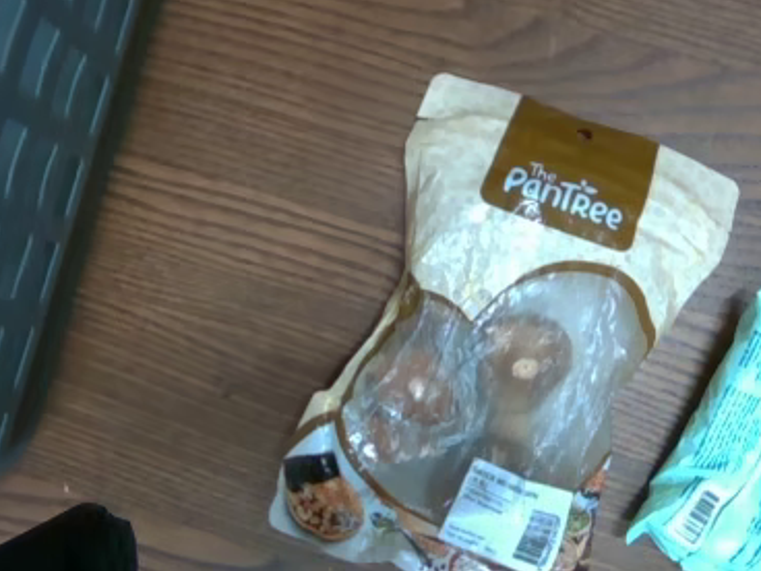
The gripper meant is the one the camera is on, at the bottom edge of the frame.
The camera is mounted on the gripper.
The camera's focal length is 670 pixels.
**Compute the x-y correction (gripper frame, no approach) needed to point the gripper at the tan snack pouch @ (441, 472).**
0.2 centimetres left, then 11.5 centimetres down

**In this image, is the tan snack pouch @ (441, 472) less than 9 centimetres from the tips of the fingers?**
nope

